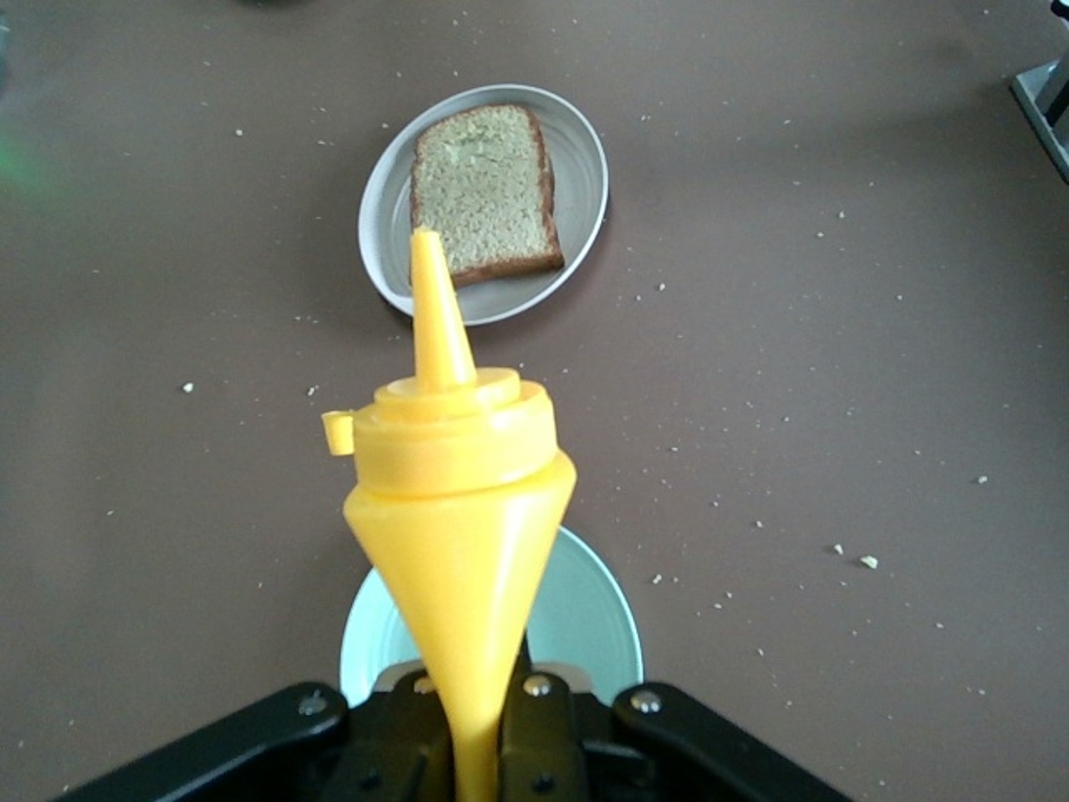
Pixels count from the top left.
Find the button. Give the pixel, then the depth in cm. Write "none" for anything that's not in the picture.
none

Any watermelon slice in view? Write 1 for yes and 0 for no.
0

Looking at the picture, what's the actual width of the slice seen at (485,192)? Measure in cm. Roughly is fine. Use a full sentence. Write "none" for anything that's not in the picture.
Measured across, the slice seen at (485,192) comes to 11 cm.

